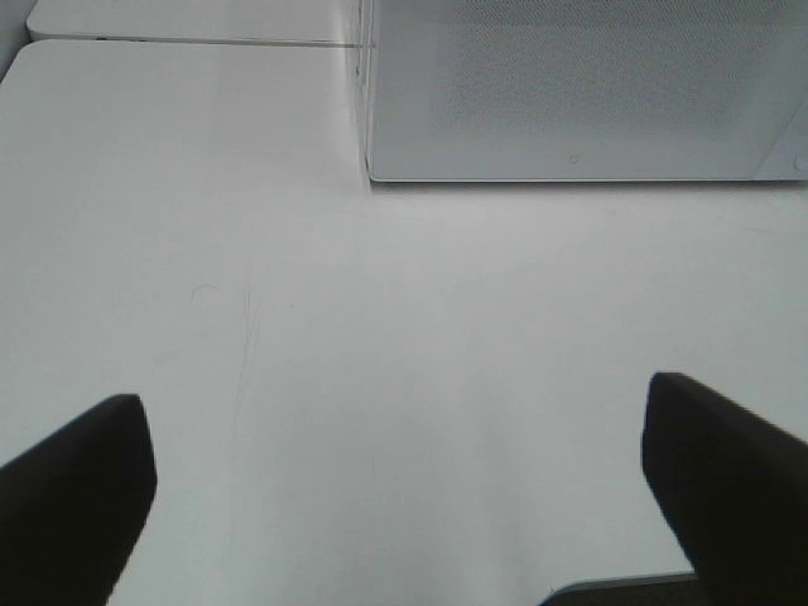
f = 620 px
[request] Test item: indicate whether the microwave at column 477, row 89 is located left or right of the gripper.
[reply] Right.
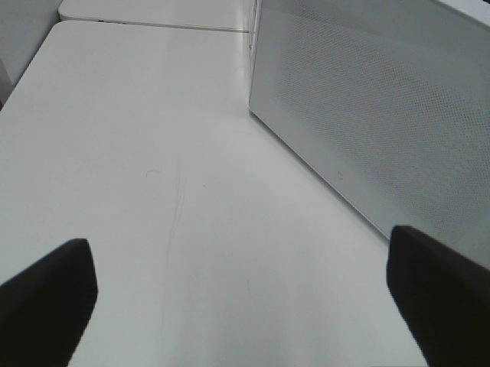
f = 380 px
[request] Test item: indicate whether the microwave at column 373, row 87 is located left or right of the gripper.
[reply] Right.
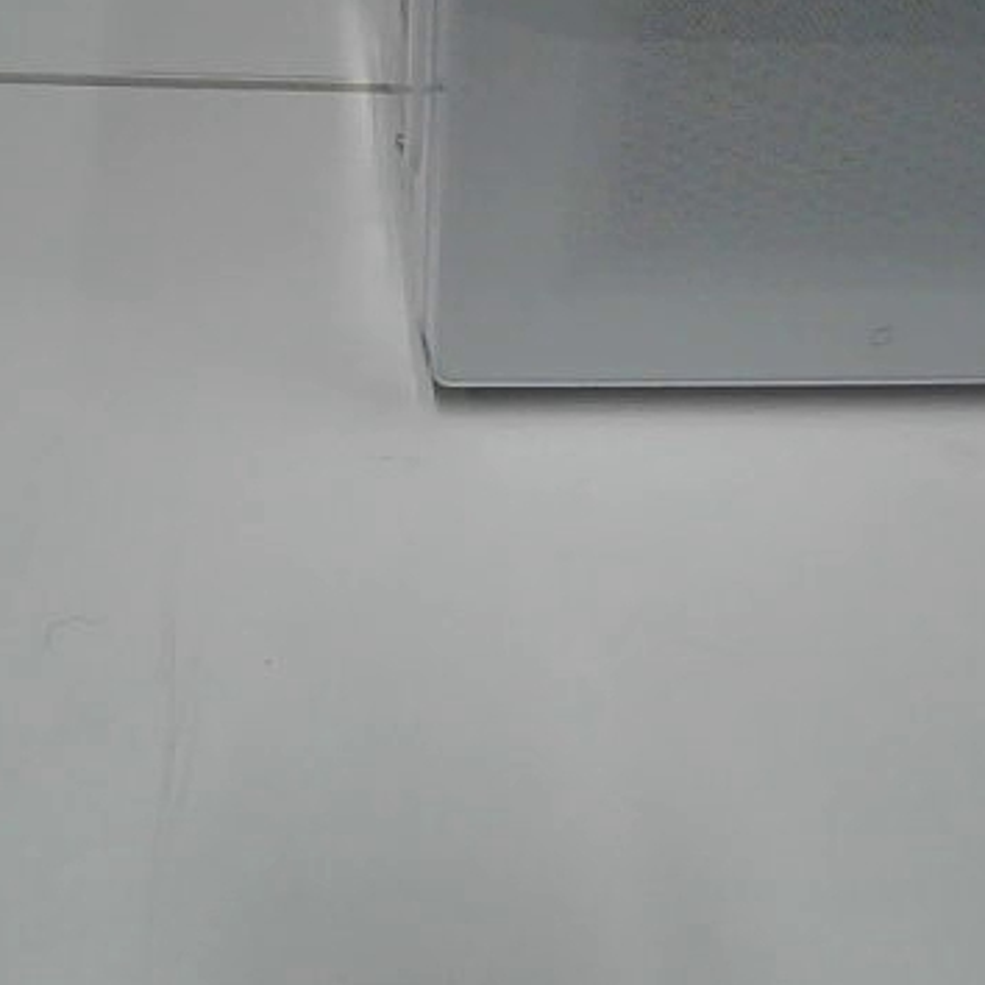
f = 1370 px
[request] Test item: indicate whether the microwave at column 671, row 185 is located left or right of the gripper.
[reply] Right.
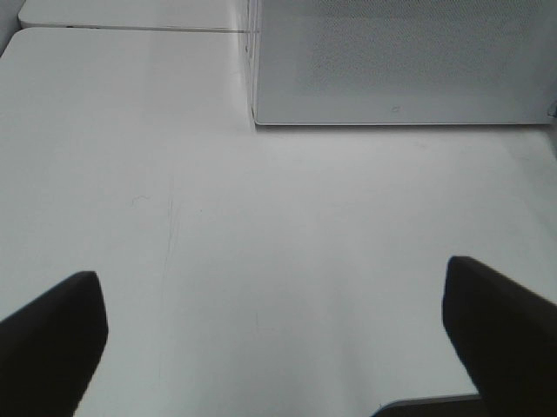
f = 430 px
[request] Test item: indicate whether the microwave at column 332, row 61 is located left or right of the gripper.
[reply] Right.
